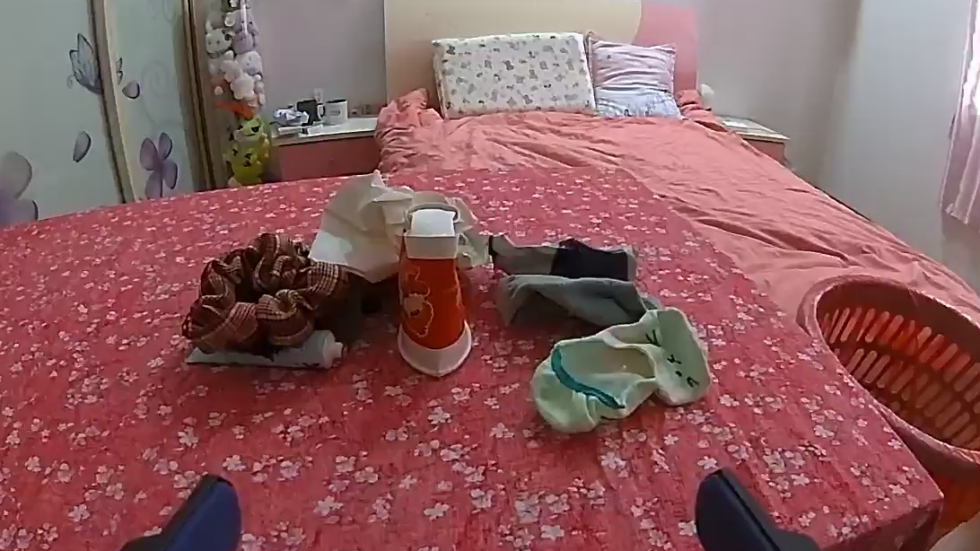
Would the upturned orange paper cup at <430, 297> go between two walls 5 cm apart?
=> Yep.
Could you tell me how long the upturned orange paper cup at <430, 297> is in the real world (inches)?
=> close to 4.4 in
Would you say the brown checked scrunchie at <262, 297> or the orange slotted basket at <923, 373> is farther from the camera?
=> Looks like the orange slotted basket.
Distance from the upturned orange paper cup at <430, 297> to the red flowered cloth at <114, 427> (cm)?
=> The distance is about 21.2 cm.
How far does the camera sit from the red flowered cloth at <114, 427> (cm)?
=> 27.6 cm or so.
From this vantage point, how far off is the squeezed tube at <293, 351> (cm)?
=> 32.9 cm, roughly.
